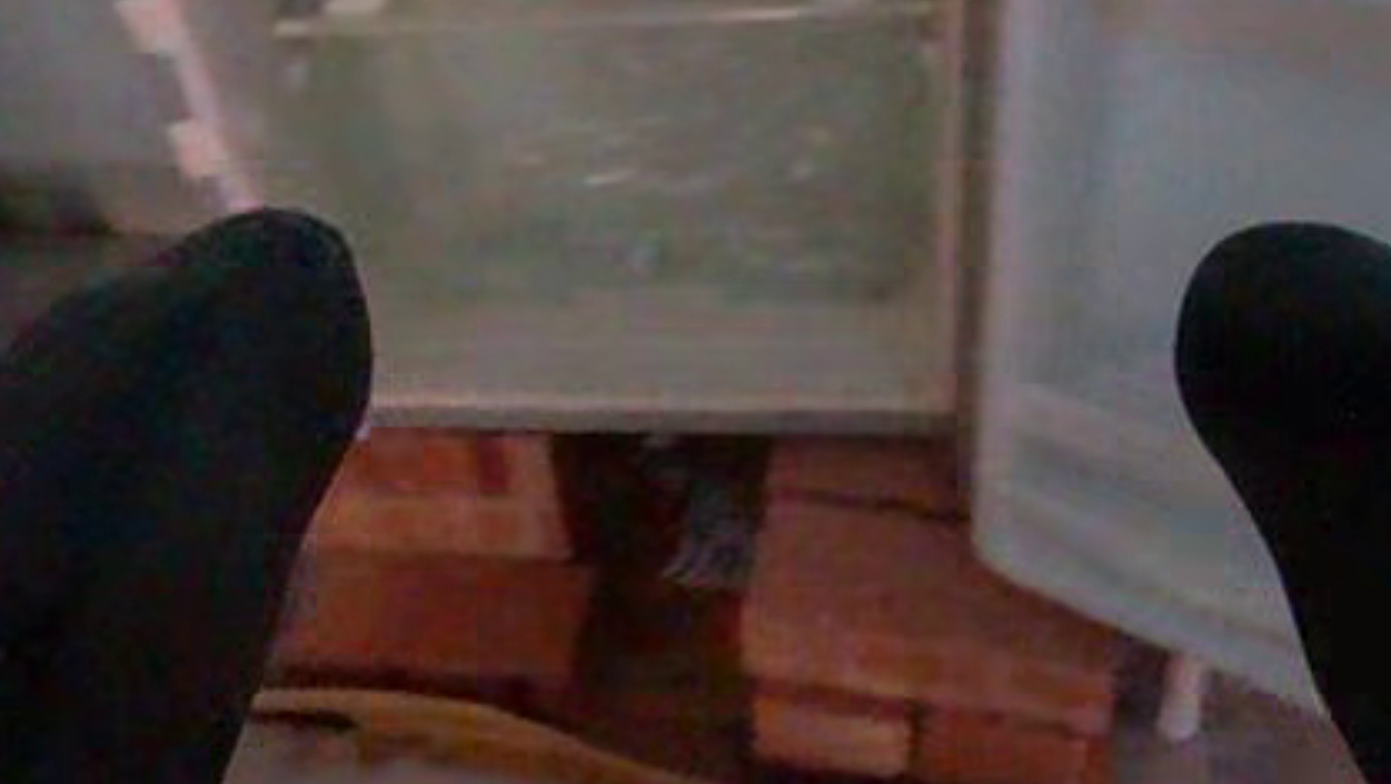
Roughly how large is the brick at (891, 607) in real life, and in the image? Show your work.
Real size ≈ 20.3 cm
Opposite edges: (751, 585), (1120, 643)
Size in pixels = √((1120 - 751)² + (643 - 585)²) = 374 px
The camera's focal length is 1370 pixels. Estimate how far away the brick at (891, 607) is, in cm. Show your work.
Depth = focal length · real size / size in pixels = 1370 · 20.3 / 374 = 74.4 cm
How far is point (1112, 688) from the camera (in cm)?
73.2
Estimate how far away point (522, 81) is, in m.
0.82
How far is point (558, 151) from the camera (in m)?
0.85
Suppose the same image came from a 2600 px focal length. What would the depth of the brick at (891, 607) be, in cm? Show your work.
Depth = focal length · real size / size in pixels = 2600 · 20.3 / 374 = 141.1 cm
